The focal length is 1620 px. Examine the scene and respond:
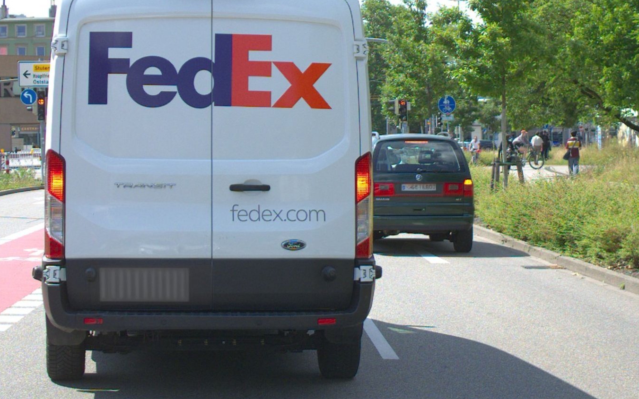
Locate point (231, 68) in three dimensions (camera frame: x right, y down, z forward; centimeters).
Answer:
(-50, -75, 923)

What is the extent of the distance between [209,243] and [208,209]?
0.19 meters

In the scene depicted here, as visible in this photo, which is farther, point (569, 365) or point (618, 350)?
point (618, 350)

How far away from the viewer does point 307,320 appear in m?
9.29

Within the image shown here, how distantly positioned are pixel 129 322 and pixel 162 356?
1142 mm

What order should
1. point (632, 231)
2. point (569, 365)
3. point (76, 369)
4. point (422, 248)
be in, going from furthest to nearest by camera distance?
point (422, 248) > point (632, 231) > point (569, 365) > point (76, 369)

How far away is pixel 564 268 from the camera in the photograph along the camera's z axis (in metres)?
20.6

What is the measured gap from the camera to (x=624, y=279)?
718 inches

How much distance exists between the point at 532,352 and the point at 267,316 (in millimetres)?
3543

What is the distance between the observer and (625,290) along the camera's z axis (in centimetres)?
1743

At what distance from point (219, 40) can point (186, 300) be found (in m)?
1.49

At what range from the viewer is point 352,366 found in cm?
1006

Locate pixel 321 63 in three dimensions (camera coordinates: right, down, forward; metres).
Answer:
(0.01, -0.78, 9.33)

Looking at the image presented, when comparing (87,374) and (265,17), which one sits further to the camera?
(87,374)

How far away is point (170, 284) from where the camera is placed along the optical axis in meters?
9.25

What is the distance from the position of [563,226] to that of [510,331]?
868cm

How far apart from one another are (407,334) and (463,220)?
9817mm

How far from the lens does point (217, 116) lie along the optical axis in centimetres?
920

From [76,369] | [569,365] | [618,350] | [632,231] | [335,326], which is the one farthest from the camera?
[632,231]

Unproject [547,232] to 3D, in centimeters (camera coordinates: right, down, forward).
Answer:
(330, 47, 2348)

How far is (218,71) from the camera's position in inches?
363

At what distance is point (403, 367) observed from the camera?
11.3 metres
